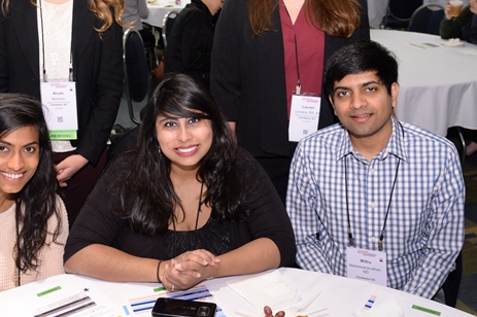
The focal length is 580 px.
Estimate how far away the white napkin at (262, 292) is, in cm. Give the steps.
Edge pixels: (227, 284), (298, 296)
True span: about 18.0 cm
Span in the image = sqrt((298 - 227)^2 + (296 - 284)^2) = 72 px
Depth = focal length * true span / span in the image = 580 * 18.0 / 72 = 145.0 cm
